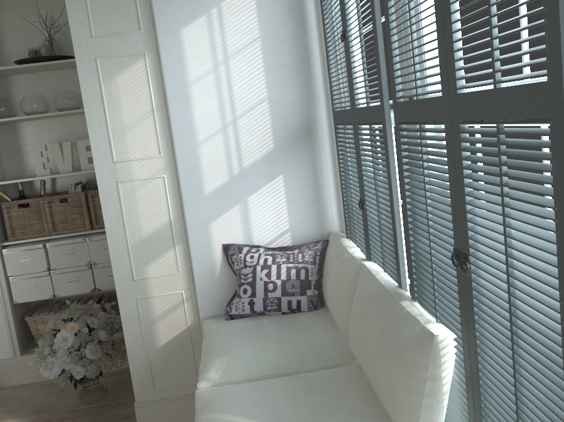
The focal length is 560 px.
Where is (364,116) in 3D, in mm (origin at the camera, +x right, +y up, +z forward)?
(304, 346, 2041)

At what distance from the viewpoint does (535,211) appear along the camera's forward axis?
978 mm

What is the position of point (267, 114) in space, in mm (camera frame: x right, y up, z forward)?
(-74, 482, 2766)

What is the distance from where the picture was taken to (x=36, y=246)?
370cm

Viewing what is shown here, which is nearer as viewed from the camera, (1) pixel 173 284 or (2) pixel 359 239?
(2) pixel 359 239

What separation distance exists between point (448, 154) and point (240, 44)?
5.44 feet

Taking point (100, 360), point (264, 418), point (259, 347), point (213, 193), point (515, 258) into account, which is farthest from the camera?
point (100, 360)

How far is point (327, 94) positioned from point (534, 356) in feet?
6.39

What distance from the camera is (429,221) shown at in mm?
1519

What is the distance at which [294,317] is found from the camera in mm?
2630

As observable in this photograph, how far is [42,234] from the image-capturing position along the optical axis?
3.80m

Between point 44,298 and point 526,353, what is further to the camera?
point 44,298

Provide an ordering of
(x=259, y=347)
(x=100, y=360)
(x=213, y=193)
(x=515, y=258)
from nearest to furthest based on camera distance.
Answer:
(x=515, y=258)
(x=259, y=347)
(x=213, y=193)
(x=100, y=360)

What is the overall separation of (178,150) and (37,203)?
5.12 feet

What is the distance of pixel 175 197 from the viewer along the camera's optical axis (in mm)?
2817

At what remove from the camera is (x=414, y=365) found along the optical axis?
59.4 inches

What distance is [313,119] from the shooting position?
9.17 ft

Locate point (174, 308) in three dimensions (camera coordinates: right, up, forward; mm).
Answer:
(-559, -505, 2904)

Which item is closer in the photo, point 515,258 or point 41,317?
point 515,258

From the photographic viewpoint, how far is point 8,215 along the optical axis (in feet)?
12.3

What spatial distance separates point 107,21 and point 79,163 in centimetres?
163

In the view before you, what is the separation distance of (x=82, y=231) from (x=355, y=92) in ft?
7.92

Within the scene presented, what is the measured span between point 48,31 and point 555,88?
3712 millimetres
